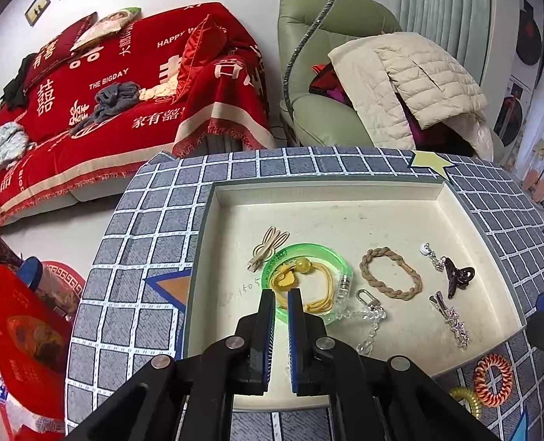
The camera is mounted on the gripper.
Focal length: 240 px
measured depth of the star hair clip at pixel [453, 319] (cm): 15.8
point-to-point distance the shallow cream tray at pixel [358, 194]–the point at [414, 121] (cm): 43.7
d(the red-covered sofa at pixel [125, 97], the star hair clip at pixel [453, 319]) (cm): 142.5
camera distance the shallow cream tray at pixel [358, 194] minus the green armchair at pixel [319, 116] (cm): -34.9
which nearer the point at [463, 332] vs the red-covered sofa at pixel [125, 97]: point at [463, 332]
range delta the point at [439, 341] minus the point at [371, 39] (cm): -45.3
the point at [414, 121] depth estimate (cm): 51.6
